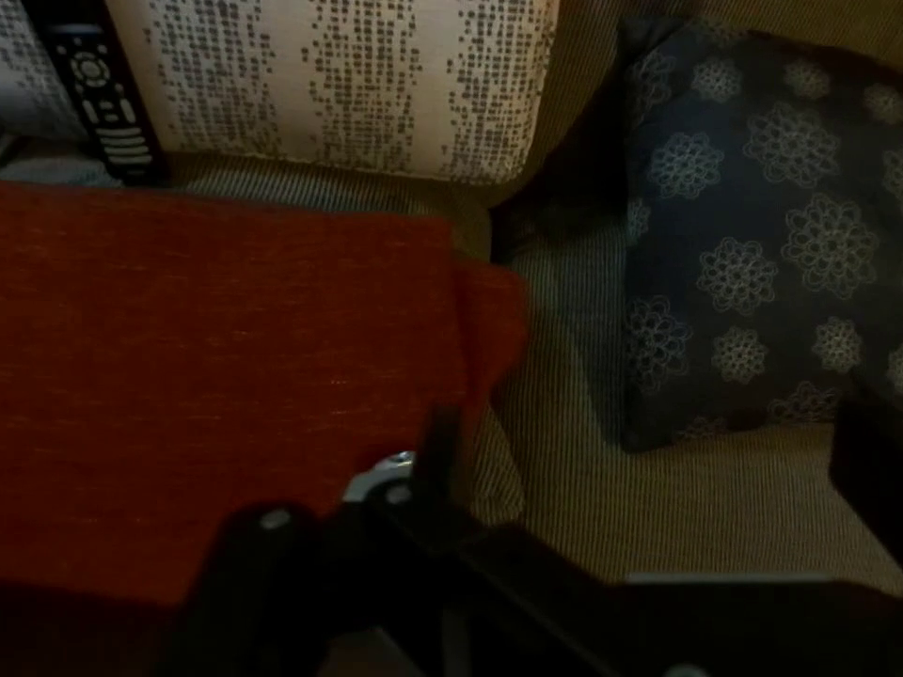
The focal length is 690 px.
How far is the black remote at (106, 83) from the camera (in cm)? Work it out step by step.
Actual size ≈ 5.4 cm
Edges: (73, 100), (130, 72)
Size in the image = √((130 − 73)² + (100 − 72)²) = 64 px
Distance from the camera = focal length × actual size ÷ size in the image = 690 × 5.4 ÷ 64 = 58.2 cm
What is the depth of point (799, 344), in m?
0.663
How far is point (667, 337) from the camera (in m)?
0.669
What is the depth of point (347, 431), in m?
0.537
